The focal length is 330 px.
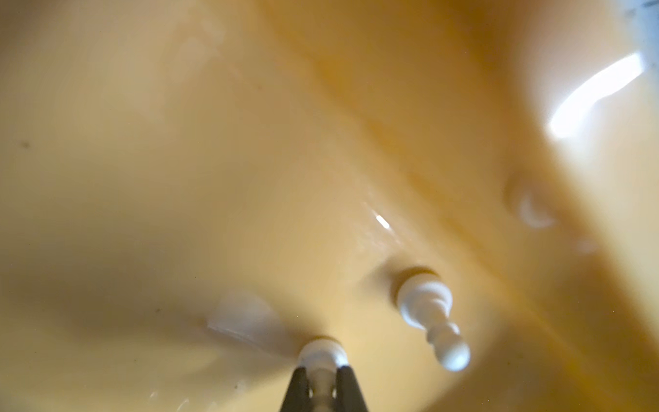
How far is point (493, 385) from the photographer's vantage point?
0.12 m

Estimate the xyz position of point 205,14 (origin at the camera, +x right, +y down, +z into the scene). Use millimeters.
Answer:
(-26, -37, 66)

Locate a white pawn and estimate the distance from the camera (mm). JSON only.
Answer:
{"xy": [321, 391], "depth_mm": 91}

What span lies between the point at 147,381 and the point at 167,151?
0.243ft

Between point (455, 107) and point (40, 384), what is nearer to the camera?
point (455, 107)

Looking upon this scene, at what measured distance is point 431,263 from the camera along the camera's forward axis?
0.314ft

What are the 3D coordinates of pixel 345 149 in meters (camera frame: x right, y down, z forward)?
(0.004, -0.013, 0.080)

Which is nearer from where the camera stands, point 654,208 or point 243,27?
point 243,27

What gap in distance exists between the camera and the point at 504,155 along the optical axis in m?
0.09

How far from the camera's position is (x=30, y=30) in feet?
0.21

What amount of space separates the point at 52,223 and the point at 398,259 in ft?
0.30

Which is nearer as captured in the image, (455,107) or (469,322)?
(455,107)

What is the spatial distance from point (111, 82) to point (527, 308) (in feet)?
0.43

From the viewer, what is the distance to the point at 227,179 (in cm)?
8.0

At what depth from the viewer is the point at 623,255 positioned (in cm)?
10.6

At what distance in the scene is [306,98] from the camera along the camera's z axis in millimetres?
74

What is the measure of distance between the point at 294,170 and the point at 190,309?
50mm

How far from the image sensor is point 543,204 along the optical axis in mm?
95
